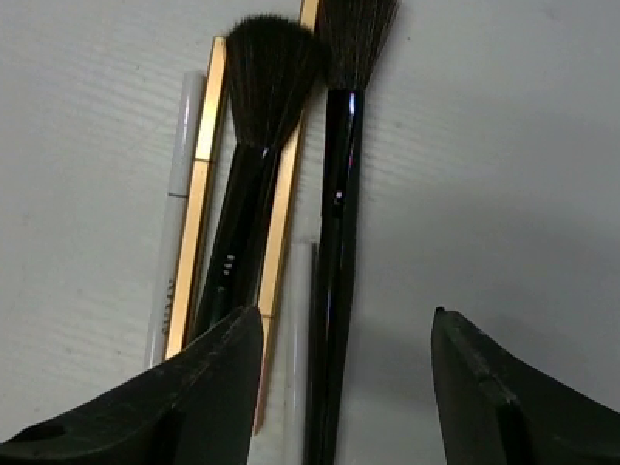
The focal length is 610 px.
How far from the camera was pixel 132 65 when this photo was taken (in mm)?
202

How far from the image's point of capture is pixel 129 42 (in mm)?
202

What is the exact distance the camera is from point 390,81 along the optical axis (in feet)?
0.63

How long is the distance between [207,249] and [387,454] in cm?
8.9

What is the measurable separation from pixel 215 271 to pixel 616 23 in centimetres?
14.7

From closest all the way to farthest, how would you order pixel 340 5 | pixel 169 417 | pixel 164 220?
pixel 169 417
pixel 340 5
pixel 164 220

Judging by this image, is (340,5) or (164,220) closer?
(340,5)

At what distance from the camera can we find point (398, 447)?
0.20 meters

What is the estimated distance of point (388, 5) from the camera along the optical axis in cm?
17.8

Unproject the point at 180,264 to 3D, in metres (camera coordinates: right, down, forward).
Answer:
(-0.041, 0.010, 0.198)

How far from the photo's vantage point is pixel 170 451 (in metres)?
0.08

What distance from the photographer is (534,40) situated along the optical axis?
187 mm

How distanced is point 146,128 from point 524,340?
5.53 inches

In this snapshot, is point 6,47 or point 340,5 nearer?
point 340,5

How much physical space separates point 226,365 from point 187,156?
10.3 cm

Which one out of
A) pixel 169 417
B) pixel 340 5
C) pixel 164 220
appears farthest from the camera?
pixel 164 220

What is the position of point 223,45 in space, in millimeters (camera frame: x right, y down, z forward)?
(-27, -59, 194)

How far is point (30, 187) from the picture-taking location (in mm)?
208

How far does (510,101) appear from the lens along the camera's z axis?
0.19 metres

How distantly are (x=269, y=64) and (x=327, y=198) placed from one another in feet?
0.14

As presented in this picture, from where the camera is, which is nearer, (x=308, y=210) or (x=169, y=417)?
(x=169, y=417)

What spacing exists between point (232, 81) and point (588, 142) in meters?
0.11

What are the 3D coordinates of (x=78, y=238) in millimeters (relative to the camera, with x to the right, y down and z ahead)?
(-77, 2, 206)
